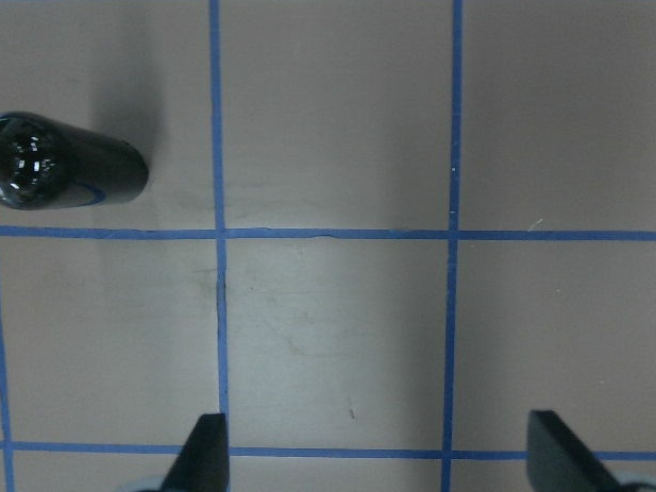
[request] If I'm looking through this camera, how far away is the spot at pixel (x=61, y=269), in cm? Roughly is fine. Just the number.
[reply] 52
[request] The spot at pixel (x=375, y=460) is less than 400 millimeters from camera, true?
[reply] nope
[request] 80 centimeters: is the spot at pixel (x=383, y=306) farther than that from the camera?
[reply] nope
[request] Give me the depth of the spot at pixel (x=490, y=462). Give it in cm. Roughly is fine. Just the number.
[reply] 53
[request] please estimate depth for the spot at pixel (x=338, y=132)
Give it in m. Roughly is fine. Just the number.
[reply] 0.50
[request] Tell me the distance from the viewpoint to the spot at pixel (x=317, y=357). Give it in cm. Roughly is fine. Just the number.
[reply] 52
